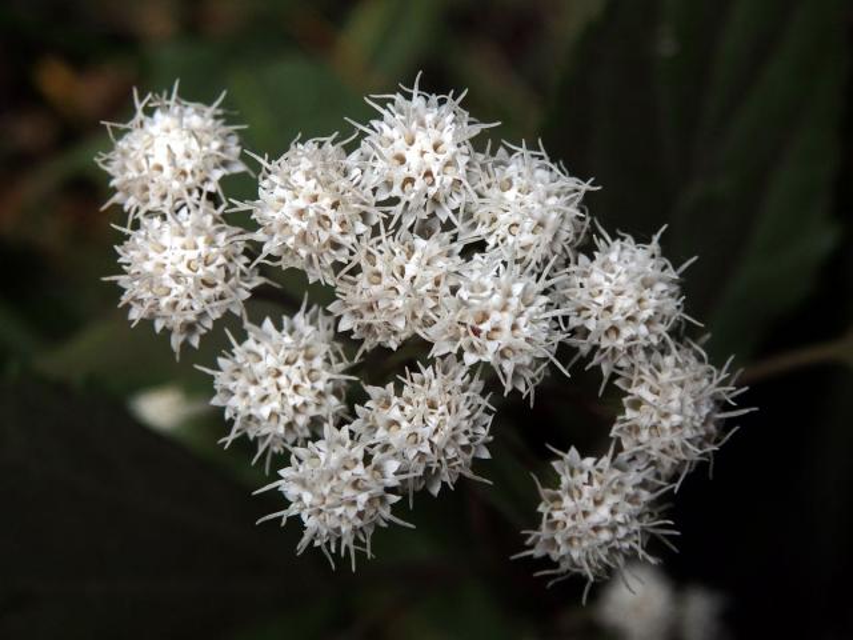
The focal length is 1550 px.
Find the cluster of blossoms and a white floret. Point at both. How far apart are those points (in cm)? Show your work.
Cluster of blossoms: pixel (424, 296), depth: about 7.6 cm
White floret: pixel (283, 382), depth: about 7.7 cm
Difference across the image: about 0.8 cm
Depth difference = 7.7 - 7.6 = 0.1 cm
Total distance = sqrt(difference across the image^2 + depth difference^2) = sqrt(0.8^2 + 0.1^2) = 0.8 cm
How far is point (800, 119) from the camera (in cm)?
10.8
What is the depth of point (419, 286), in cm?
7.5
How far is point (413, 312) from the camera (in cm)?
7.6
